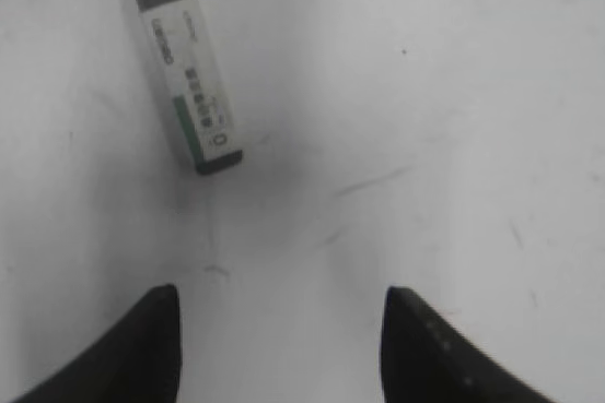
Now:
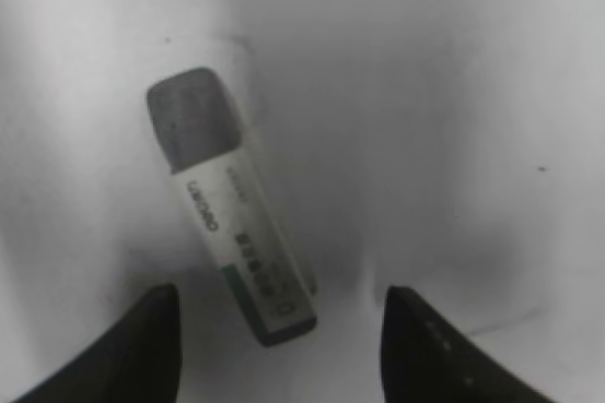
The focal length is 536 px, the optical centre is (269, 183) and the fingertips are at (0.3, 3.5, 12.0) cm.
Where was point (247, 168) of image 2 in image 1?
[199, 15]
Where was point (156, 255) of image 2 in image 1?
[117, 100]
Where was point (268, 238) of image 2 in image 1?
[211, 76]
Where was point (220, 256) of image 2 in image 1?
[173, 87]
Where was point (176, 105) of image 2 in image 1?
out of view
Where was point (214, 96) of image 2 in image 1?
out of view
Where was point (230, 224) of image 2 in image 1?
[182, 59]
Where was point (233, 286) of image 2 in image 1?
[180, 115]
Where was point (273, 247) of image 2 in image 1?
[214, 84]
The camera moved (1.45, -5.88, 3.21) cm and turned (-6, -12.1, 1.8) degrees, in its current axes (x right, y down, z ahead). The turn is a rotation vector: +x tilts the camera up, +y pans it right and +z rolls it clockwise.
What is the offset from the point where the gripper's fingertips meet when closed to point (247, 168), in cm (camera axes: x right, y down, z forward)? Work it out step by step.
In image 1: (199, 15)
Lens distortion: small
Without the rotation = (199, 15) rotated by (6, 12.1, -1.8) degrees = (306, -47)
Disparity in y = -47 - 168 = -215 px
Pixels from centre = -47 - 183 = -230 px
Depth = (focal length * move down - pixels from centre * move ahead) / disparity = (536 * (-5.88) - (-230) * 3.21) / (-215) = (-3151.68 - (-738.3)) / (-215) = -2413.38 / (-215) = 11.2 cm
Right of the camera = (x - centre x) * depth / focal length = (247 - 269) * 11.2 / 536 = -0.5 cm
Down from the camera = (y - centre y) * depth / focal length = (168 - 183) * 11.2 / 536 = -0.3 cm
From the fingertips = (right, down, depth) - fingertips = (-0.5, -0.3, 11.2) - (0.3, 3.5, 12.0) = (-0.8, -3.8, -0.8) cm
Is that point where the fingertips would close? no
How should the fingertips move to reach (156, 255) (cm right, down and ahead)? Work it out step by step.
In image 1: (117, 100)
Lens distortion: small
Without the rotation = (117, 100) rotated by (6, 12.1, -1.8) degrees = (229, 48)
Disparity in y = 48 - 255 = -207 px
Pixels from centre = 48 - 183 = -135 px
Depth = (focal length * move down - pixels from centre * move ahead) / disparity = (536 * (-5.88) - (-135) * 3.21) / (-207) = (-3151.68 - (-433.35)) / (-207) = -2718.33 / (-207) = 13.1 cm
Right of the camera = (x - centre x) * depth / focal length = (156 - 269) * 13.1 / 536 = -2.8 cm
Down from the camera = (y - centre y) * depth / focal length = (255 - 183) * 13.1 / 536 = 1.8 cm
From the fingertips = (right, down, depth) - fingertips = (-2.8, 1.8, 13.1) - (0.3, 3.5, 12.0) = (-3.1, -1.7, 1.1) cm
Is that point where the fingertips would close? no
